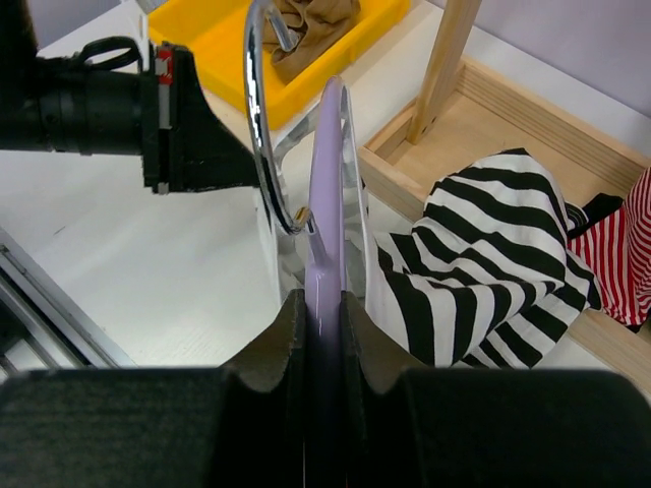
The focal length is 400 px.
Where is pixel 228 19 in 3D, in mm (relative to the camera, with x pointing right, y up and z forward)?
(-161, 365, 629)

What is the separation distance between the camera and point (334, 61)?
1.778 ft

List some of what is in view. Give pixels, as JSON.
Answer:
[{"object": "thin lilac plastic hanger", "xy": [328, 173]}]

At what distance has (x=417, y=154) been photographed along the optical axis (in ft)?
1.726

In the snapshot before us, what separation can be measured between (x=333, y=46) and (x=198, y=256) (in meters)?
0.366

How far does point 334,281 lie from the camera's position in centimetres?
12.9

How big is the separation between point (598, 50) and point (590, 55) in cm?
1.2

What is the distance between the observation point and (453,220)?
41.0cm

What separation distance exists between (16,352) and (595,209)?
0.678 metres

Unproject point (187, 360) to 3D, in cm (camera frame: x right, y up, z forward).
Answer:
(-14.7, -11.6, 41.0)

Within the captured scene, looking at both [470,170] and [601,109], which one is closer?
[470,170]

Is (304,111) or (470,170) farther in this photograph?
(304,111)

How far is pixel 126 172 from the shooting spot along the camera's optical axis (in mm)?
505

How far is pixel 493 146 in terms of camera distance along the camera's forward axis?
535 mm

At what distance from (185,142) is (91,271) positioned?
251 mm

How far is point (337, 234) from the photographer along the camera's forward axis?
0.462 feet

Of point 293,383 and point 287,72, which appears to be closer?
point 293,383

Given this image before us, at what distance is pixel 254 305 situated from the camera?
0.437 m
